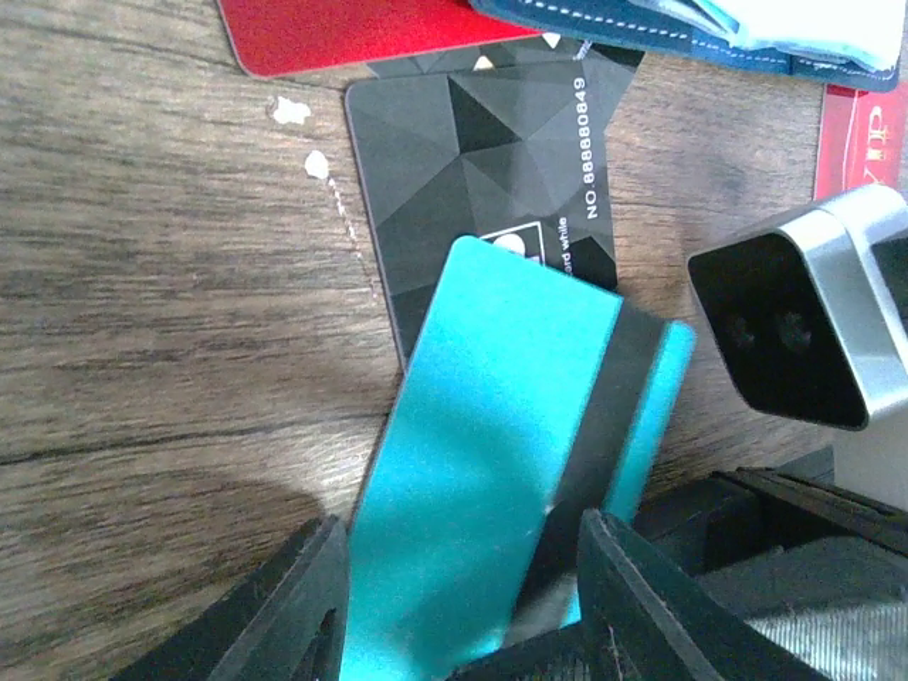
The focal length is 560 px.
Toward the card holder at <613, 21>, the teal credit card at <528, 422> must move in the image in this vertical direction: up.
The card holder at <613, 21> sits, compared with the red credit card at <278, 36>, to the right in the photo.
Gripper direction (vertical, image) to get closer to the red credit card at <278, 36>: up.
